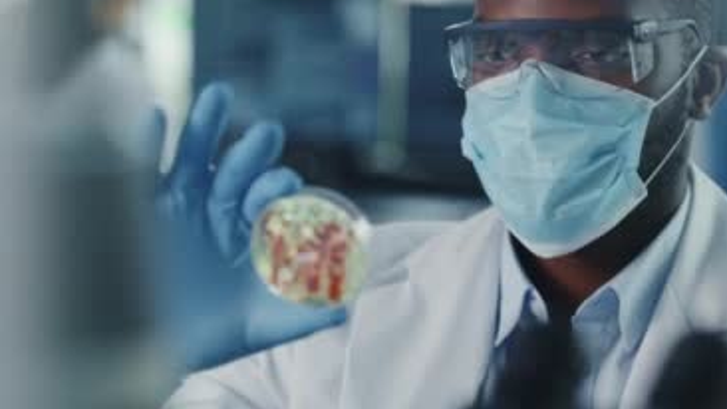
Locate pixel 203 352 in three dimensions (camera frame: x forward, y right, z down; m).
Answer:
(1.34, -0.14, 0.13)

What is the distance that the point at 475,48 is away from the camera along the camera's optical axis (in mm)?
1266

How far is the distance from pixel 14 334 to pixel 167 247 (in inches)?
31.9

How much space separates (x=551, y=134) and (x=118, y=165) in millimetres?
861

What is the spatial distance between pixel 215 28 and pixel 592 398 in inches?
108

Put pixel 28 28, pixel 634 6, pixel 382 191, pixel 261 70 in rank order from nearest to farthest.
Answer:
pixel 28 28
pixel 634 6
pixel 382 191
pixel 261 70

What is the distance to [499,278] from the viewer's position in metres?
1.29

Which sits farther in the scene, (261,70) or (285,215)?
(261,70)

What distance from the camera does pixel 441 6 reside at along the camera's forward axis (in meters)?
4.17

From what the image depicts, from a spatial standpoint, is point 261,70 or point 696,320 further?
point 261,70

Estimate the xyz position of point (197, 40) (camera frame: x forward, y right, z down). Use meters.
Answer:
(2.00, -0.22, -0.22)

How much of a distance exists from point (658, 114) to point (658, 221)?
95 mm

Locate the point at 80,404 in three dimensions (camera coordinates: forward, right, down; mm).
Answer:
(465, -88, 62)

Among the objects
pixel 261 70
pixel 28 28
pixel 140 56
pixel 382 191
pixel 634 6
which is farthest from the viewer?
pixel 261 70

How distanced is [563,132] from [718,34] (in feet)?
0.53

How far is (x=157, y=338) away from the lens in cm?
48

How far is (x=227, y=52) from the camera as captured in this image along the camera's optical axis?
398 centimetres

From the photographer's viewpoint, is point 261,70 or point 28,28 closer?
point 28,28

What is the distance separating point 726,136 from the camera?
1.55 meters

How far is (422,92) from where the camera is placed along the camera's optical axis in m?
4.28

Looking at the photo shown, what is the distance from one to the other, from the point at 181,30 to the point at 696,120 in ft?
2.20

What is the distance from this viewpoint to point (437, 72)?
4170 millimetres

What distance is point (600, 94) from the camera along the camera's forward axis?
4.15 feet
